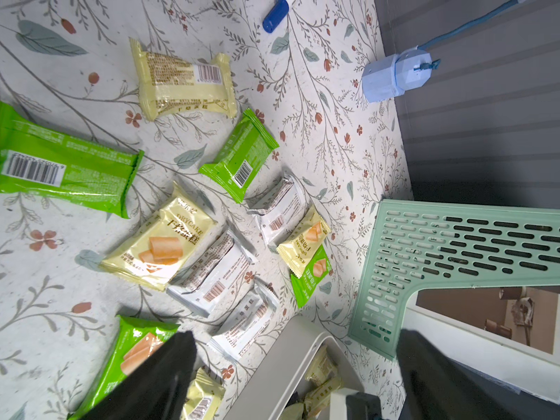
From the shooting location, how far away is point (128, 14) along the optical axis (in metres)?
0.19

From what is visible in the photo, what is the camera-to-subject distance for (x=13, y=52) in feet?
0.52

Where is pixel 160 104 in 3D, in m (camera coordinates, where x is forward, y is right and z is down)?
(0.200, -0.098, -0.081)

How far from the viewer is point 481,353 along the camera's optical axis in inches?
12.20

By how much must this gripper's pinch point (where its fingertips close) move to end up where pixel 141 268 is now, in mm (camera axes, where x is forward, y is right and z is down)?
(103, -117, -5)

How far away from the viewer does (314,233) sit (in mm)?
328

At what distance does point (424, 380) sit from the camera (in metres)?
0.07

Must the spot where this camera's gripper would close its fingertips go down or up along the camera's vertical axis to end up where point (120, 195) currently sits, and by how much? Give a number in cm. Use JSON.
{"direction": "up", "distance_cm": 6.1}

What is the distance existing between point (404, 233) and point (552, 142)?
28.9 cm

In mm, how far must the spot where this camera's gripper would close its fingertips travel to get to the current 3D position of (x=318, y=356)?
315

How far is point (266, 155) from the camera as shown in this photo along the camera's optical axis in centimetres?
27.4

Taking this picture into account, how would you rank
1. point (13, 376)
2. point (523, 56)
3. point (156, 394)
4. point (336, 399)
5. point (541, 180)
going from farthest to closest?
1. point (541, 180)
2. point (523, 56)
3. point (336, 399)
4. point (13, 376)
5. point (156, 394)

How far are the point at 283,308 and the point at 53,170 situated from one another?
0.895ft

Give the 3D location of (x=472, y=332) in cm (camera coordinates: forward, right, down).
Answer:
(31.1, 26.7, 15.9)

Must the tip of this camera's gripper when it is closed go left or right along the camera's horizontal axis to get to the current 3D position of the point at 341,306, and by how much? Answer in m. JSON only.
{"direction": "right", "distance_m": 0.105}

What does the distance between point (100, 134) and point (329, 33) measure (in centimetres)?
32.3

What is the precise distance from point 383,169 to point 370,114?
0.11 m

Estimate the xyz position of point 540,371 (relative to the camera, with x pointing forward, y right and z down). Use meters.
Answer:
(0.266, 0.315, 0.182)

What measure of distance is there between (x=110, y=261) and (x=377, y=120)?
0.46m

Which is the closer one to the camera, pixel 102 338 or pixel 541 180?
pixel 102 338

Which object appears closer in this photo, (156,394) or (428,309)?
(156,394)

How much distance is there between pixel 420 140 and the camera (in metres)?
0.53

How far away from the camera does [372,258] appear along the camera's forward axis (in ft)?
1.48

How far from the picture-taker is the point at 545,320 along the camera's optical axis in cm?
26.7

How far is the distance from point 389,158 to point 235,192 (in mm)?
375

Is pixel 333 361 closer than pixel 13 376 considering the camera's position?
No

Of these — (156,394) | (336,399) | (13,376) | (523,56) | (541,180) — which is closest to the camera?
(156,394)
